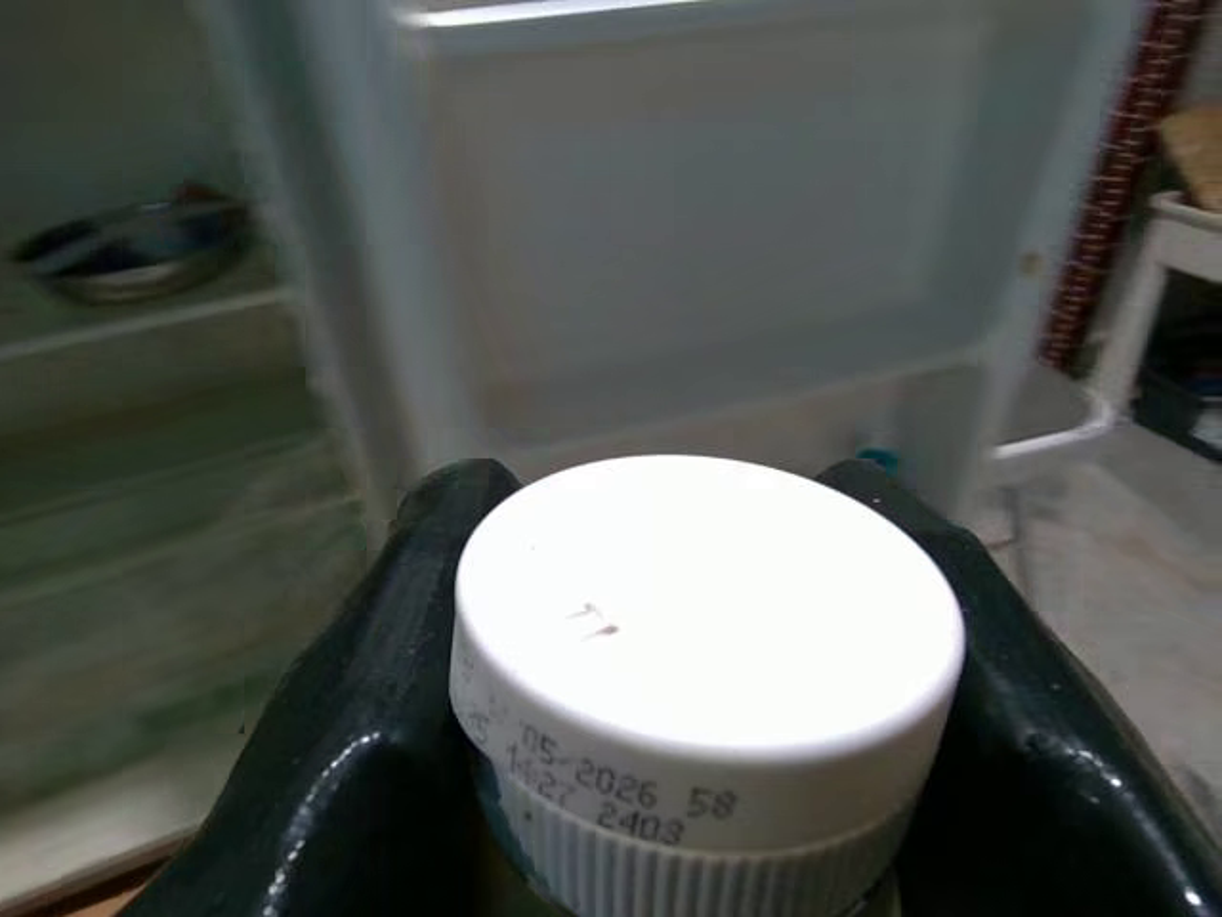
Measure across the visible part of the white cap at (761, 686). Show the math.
Real span ≈ 3.8 cm
Edge pixels: (451, 686), (953, 686)
Apparent span = 953 − 451 = 502 px
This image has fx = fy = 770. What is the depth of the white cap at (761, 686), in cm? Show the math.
Depth = focal length × real span ÷ apparent span = 770 × 3.8 ÷ 502 = 5.8 cm
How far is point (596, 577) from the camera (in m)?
0.06
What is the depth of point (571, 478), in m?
0.07
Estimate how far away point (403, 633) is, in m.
0.06
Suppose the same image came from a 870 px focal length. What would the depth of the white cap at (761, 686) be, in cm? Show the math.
Depth = focal length × real span ÷ apparent span = 870 × 3.8 ÷ 502 = 6.6 cm
